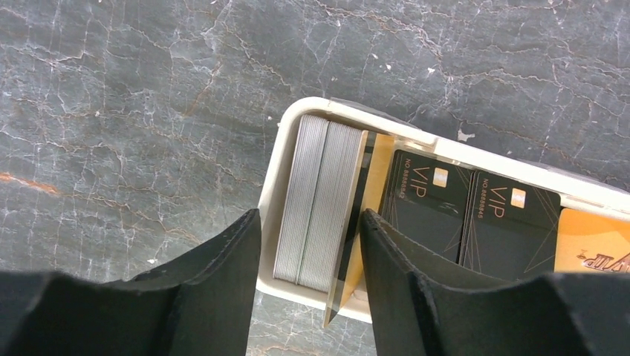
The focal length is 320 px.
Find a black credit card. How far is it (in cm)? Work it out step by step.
Position in the image: (512, 213)
Opposite edges: (466, 221), (557, 235)
Size in pixels = √((557 - 466)² + (235 - 221)²) = 92 px
True size ≈ 5.1 cm
Depth = focal length · true size / size in pixels = 320 · 5.1 / 92 = 17.7 cm
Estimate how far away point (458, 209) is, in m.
0.169
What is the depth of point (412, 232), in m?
0.166
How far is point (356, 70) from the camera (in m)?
0.200
